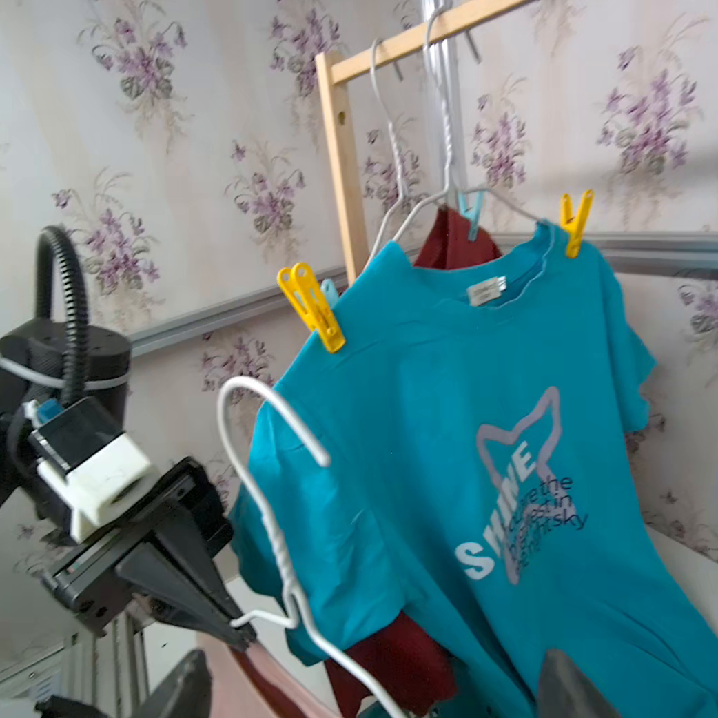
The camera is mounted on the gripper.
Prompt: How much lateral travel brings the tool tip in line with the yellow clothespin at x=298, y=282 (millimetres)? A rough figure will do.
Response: Left: 44mm

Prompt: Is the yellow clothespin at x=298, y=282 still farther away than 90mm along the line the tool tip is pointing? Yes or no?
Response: Yes

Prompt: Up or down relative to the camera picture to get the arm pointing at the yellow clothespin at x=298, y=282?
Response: Up

